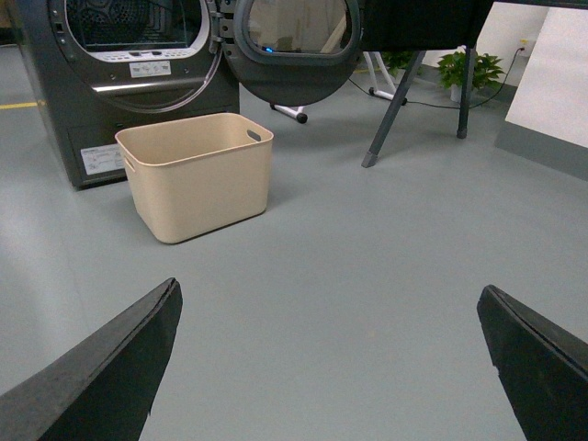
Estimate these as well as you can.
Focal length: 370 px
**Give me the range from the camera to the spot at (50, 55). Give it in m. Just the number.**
0.979

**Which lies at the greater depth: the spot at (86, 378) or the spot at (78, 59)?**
spot at (78, 59)

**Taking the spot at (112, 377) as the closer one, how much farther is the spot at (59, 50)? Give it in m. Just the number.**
0.914

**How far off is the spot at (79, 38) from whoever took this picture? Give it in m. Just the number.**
1.138

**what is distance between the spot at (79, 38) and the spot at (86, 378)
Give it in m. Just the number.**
1.391

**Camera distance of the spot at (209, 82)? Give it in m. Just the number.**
1.208

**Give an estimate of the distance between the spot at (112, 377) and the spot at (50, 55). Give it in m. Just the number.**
1.205

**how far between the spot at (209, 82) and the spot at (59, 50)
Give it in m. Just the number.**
0.420

